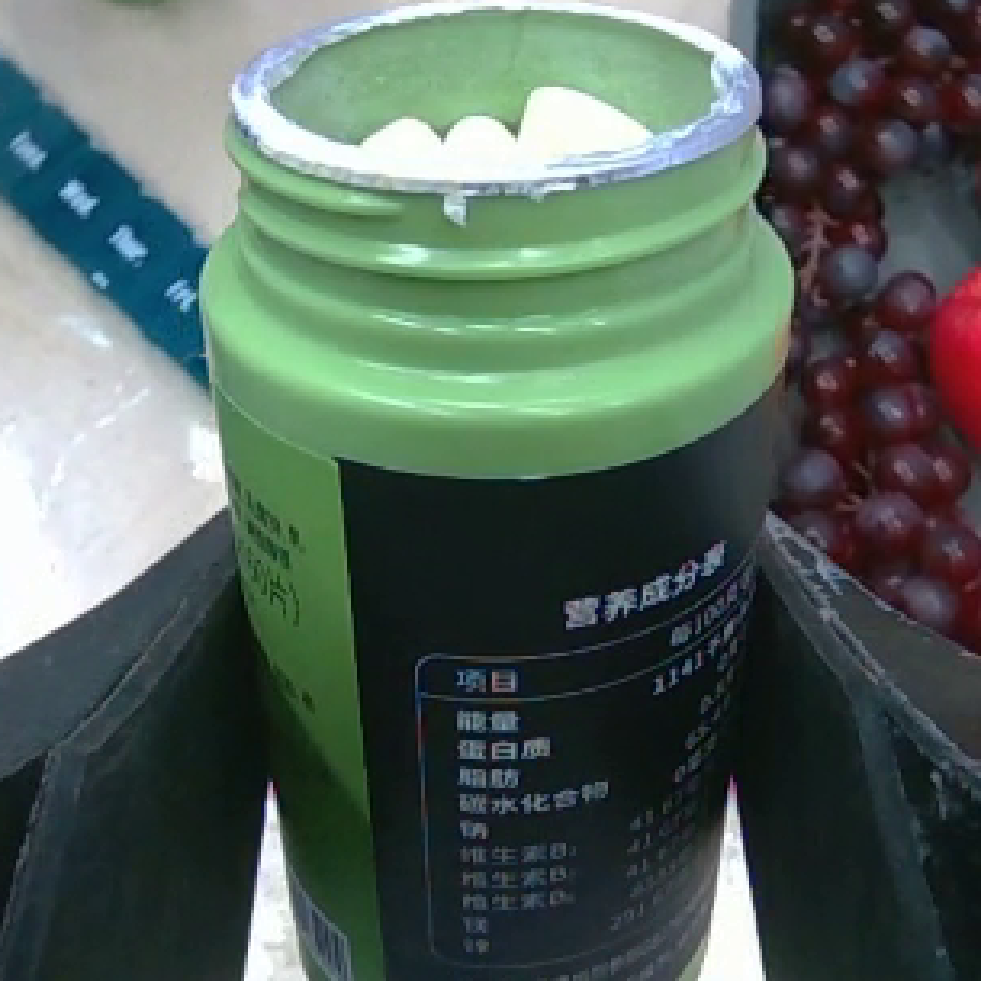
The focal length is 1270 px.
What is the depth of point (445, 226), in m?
0.084
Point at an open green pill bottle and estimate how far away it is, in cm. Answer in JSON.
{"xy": [487, 519], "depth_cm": 9.2}
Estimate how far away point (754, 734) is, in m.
0.126
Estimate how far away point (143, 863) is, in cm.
8.9
